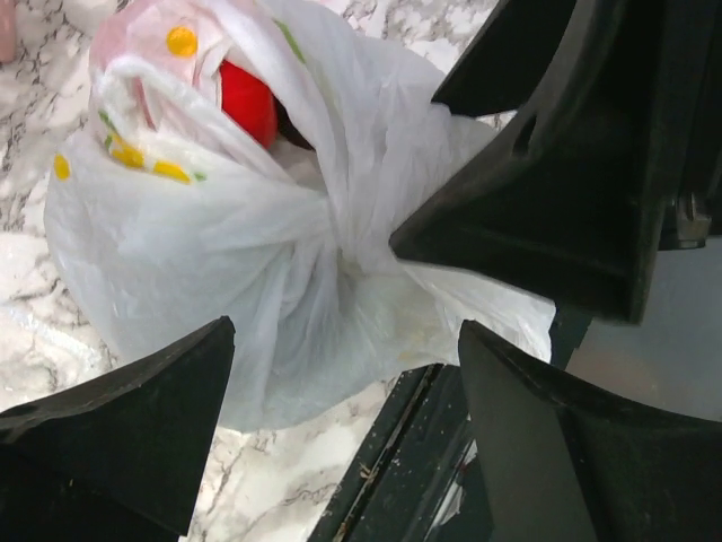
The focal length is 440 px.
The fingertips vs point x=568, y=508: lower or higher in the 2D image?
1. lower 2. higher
2.
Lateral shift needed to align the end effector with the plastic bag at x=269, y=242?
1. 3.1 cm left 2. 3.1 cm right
1.
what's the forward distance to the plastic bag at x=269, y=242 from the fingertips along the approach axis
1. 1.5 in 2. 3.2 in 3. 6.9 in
1.
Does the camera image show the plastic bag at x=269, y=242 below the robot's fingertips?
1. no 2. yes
1.
